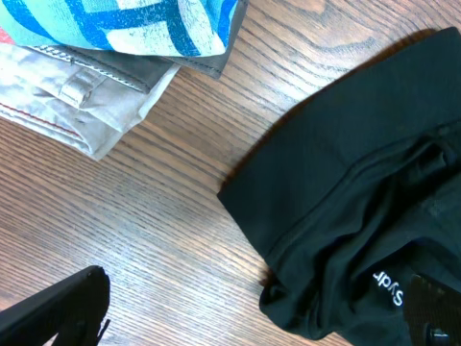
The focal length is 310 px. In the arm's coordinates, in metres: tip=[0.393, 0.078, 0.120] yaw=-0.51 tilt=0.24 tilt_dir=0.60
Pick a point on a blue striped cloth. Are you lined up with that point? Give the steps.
Blue striped cloth: pixel (173, 28)
Going straight down, the gripper lands at: (238, 182)
Offset right in the picture ≈ -0.027 m
Offset up in the picture ≈ 0.080 m
Picture right, in the arm's axes = (cos(yaw), sin(yaw)) = (cos(-0.51), sin(-0.51)) = (0.873, -0.488)
Picture up, in the arm's axes = (-sin(yaw), cos(yaw)) = (0.488, 0.873)
Move = offset right × picture right + offset up × picture up = -0.027 × (0.873, -0.488) + 0.080 × (0.488, 0.873) = (0.015, 0.083) m
Goal = tip + move = (0.393, 0.078) + (0.015, 0.083) = (0.408, 0.161) m
Length of the move = √(0.015² + 0.083²) = 0.084 m
Lined up (within 0.02 m)? 0.084 ≥ 0.02, so no
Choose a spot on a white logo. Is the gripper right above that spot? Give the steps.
White logo: pixel (384, 282)
Going straight down, the gripper lands at: (238, 182)
Offset right in the picture ≈ 0.095 m
Offset up in the picture ≈ -0.061 m
Picture right, in the arm's axes = (cos(yaw), sin(yaw)) = (cos(-0.51), sin(-0.51)) = (0.873, -0.488)
Picture up, in the arm's axes = (-sin(yaw), cos(yaw)) = (0.488, 0.873)
Move = offset right × picture right + offset up × picture up = 0.095 × (0.873, -0.488) + (-0.061) × (0.488, 0.873) = (0.053, -0.100) m
Goal = tip + move = (0.393, 0.078) + (0.053, -0.100) = (0.446, -0.022) m
Length of the move = √(0.053² + (-0.100)²) = 0.113 m
Lined up (within 0.02 m)? 0.113 ≥ 0.02, so no
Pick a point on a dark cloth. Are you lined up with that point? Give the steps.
Dark cloth: pixel (388, 190)
Going straight down, the gripper lands at: (238, 182)
Offset right in the picture ≈ 0.103 m
Offset up in the picture ≈ -0.006 m
Picture right, in the arm's axes = (cos(yaw), sin(yaw)) = (cos(-0.51), sin(-0.51)) = (0.873, -0.488)
Picture up, in the arm's axes = (-sin(yaw), cos(yaw)) = (0.488, 0.873)
Move = offset right × picture right + offset up × picture up = 0.103 × (0.873, -0.488) + (-0.006) × (0.488, 0.873) = (0.087, -0.056) m
Goal = tip + move = (0.393, 0.078) + (0.087, -0.056) = (0.480, 0.022) m
Length of the move = √(0.087² + (-0.056)²) = 0.103 m
Lined up (within 0.02 m)? 0.103 ≥ 0.02, so no
